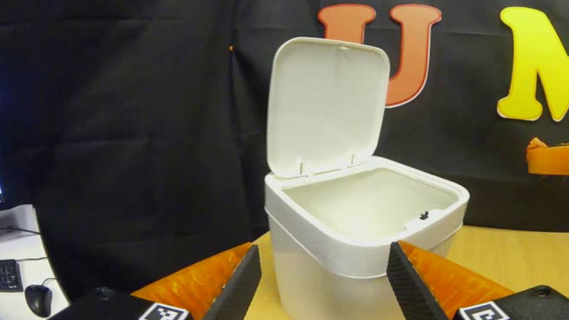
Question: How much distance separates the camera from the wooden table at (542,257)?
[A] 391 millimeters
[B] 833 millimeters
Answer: A

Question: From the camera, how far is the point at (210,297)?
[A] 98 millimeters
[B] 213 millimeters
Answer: A

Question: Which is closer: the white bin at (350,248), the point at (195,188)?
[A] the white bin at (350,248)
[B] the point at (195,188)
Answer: A

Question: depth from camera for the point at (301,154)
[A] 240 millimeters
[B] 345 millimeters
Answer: B

